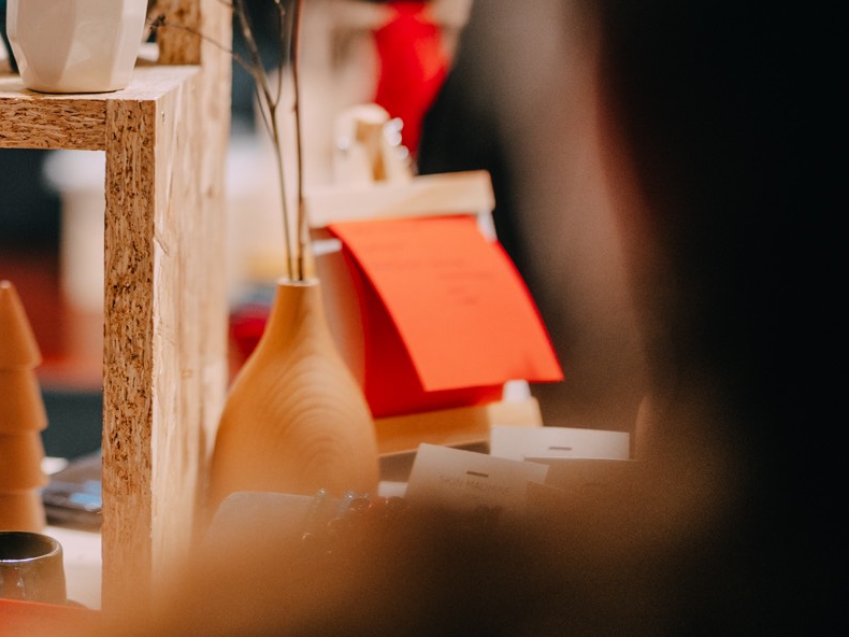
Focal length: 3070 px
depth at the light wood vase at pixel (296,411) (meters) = 1.496
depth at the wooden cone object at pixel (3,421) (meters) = 1.616
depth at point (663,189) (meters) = 0.977
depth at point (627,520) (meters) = 0.980
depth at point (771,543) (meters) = 0.973
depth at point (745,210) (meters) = 0.970
